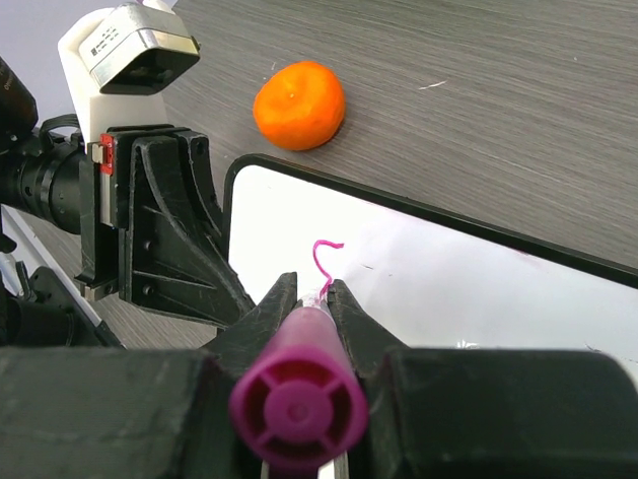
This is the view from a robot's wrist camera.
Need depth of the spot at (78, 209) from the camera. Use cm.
I'd estimate 22.6cm.
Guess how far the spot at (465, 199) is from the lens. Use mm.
Depth: 314mm.
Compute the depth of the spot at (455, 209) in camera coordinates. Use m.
I'd estimate 0.315m.
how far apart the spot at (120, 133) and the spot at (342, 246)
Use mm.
Somewhere around 127mm.
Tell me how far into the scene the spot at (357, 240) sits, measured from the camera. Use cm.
I'd estimate 18.4cm.
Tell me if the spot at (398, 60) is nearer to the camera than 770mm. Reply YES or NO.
YES
